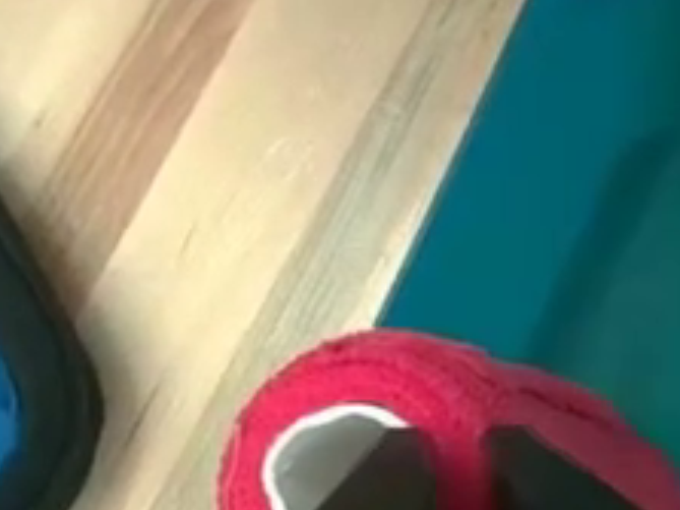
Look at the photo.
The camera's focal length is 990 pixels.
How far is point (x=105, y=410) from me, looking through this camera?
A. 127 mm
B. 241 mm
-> B
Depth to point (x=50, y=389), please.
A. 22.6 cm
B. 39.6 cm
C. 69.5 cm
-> A
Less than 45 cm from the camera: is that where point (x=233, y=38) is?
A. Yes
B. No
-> A
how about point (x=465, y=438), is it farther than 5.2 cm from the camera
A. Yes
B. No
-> A
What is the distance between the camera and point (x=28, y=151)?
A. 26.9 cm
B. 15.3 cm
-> A
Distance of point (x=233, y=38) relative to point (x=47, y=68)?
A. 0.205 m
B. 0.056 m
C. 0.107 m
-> B
